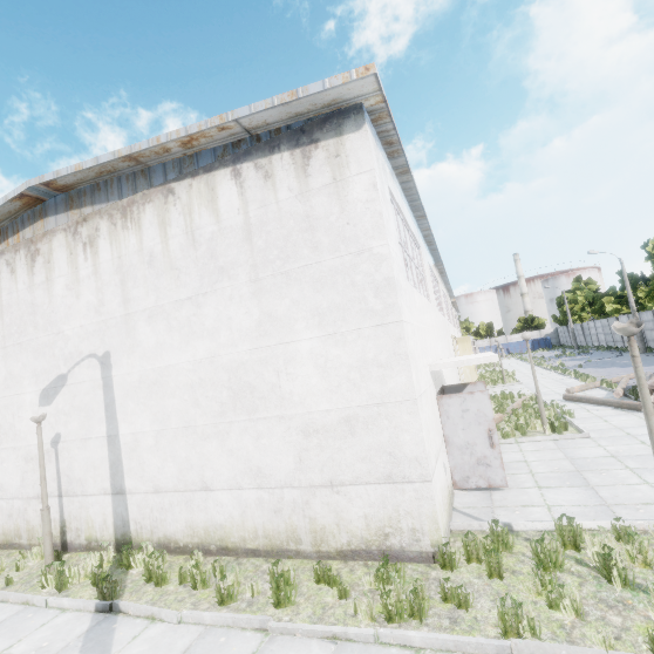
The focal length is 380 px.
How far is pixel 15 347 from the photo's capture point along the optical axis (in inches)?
394

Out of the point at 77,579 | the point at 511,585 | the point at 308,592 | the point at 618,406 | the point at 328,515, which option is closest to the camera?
the point at 511,585

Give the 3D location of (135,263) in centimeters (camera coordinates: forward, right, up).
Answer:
(859, -441, 147)

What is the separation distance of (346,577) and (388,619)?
4.37ft

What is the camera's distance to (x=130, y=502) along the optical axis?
836 cm

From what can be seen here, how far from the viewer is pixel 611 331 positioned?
146 ft

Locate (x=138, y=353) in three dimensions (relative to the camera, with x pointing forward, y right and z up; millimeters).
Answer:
(8444, -4252, -589)

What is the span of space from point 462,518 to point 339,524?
262 centimetres

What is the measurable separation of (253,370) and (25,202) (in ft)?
25.9

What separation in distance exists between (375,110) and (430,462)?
6469 mm

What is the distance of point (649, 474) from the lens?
26.7 feet

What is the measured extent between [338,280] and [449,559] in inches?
191

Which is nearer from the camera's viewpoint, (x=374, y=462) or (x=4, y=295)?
(x=374, y=462)

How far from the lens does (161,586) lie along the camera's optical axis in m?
6.61

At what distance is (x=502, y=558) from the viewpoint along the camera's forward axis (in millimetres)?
5525

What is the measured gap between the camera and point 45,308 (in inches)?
380

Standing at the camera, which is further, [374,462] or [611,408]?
[611,408]

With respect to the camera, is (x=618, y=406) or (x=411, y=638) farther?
(x=618, y=406)

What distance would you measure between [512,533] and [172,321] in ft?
25.4

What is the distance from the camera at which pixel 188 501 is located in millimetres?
7803

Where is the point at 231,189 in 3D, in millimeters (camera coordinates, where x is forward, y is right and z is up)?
(7724, -1978, 2846)

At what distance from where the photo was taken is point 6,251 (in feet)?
33.8

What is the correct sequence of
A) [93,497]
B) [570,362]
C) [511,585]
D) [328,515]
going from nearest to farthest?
[511,585] → [328,515] → [93,497] → [570,362]
